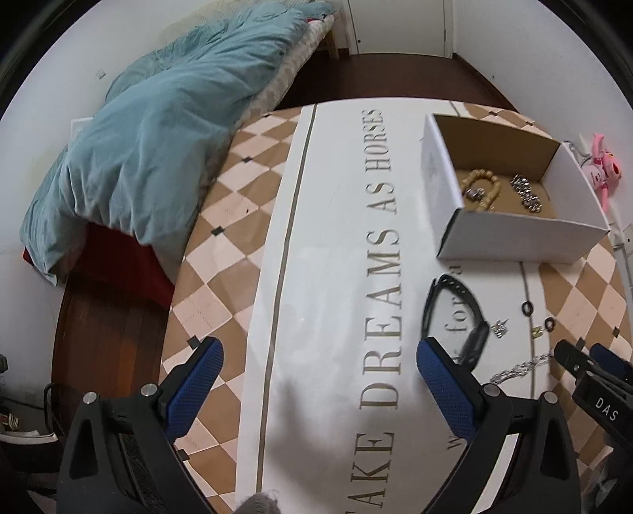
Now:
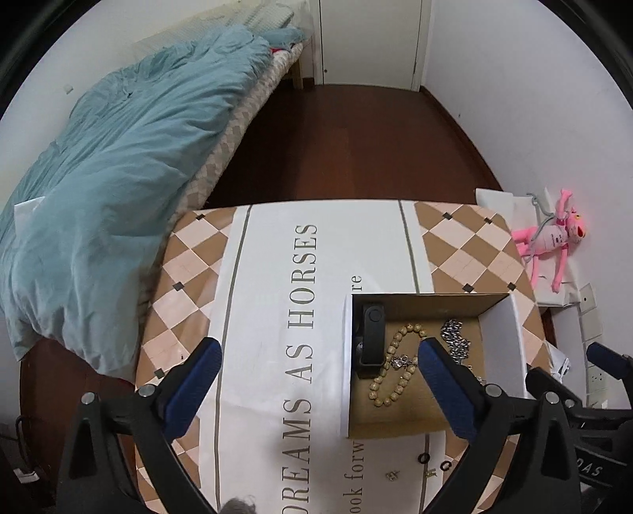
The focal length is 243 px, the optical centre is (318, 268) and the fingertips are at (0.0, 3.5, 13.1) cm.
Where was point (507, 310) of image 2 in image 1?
[567, 161]
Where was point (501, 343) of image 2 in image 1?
[569, 190]
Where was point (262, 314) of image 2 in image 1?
[337, 164]
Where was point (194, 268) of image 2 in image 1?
[264, 145]
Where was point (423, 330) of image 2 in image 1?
[494, 176]
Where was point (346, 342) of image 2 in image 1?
[437, 145]
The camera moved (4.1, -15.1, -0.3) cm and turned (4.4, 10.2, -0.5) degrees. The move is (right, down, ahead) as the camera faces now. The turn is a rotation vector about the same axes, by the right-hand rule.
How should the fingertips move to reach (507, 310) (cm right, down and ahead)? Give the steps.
In image 1: (567, 161)
Lens distortion: too large to triangulate
Estimated depth ≈ 19.3 cm
Right of the camera ≈ 19.6 cm
Down from the camera ≈ 4.3 cm
From the fingertips = (right, down, depth) - fingertips = (19.6, 4.3, 19.3) - (0.0, 3.5, 13.1) = (19.6, 0.8, 6.2) cm
Between the fingers? no
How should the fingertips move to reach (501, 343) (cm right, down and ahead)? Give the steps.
In image 1: (569, 190)
Lens distortion: too large to triangulate
Estimated depth ≈ 19.9 cm
Right of the camera ≈ 19.8 cm
Down from the camera ≈ 8.1 cm
From the fingertips = (right, down, depth) - fingertips = (19.8, 8.1, 19.9) - (0.0, 3.5, 13.1) = (19.8, 4.6, 6.8) cm
Between the fingers? no
